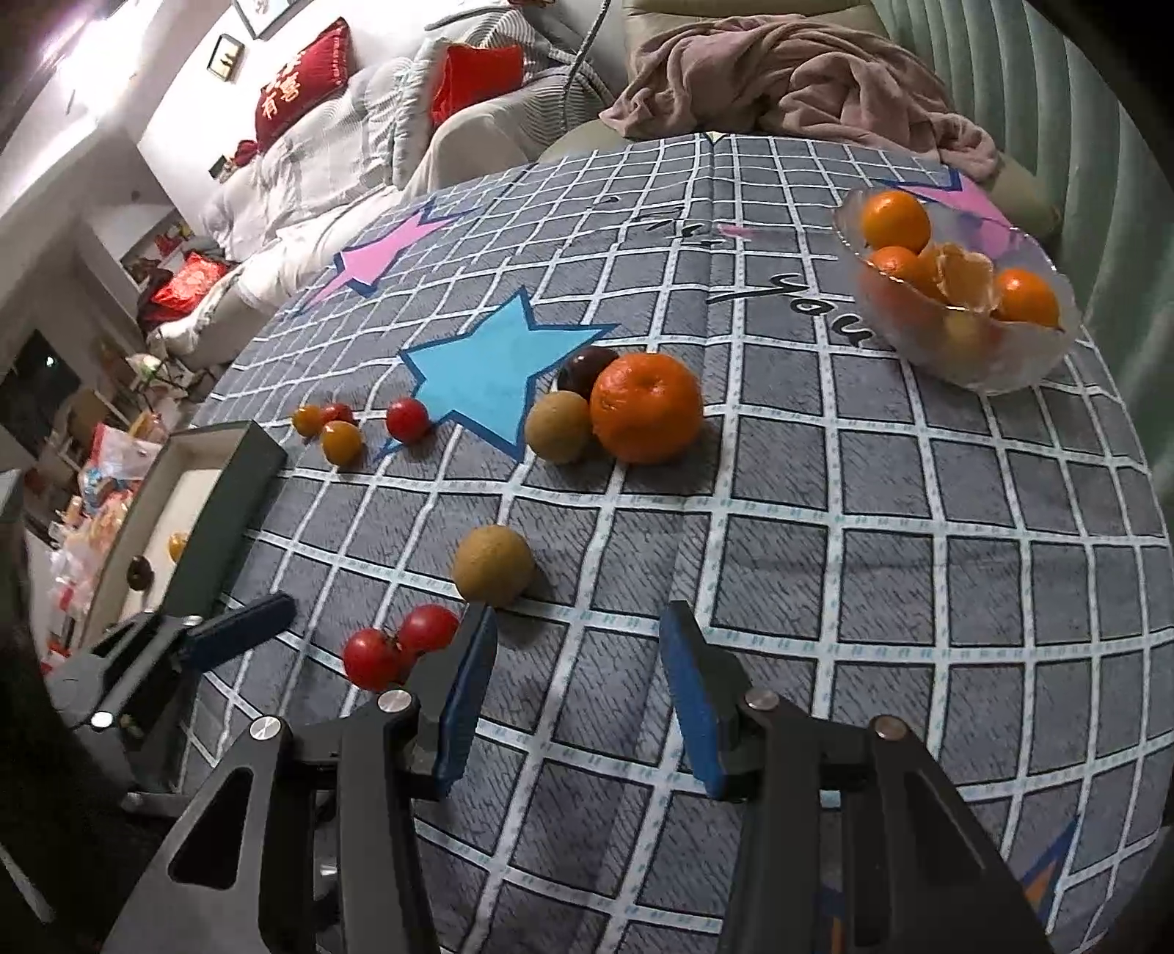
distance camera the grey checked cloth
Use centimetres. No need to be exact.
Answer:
11 cm.
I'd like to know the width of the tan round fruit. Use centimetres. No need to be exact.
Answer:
3 cm.
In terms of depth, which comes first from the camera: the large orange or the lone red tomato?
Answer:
The large orange.
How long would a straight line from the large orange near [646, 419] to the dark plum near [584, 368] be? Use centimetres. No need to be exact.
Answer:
4 cm.
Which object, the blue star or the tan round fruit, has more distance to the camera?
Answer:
The blue star.
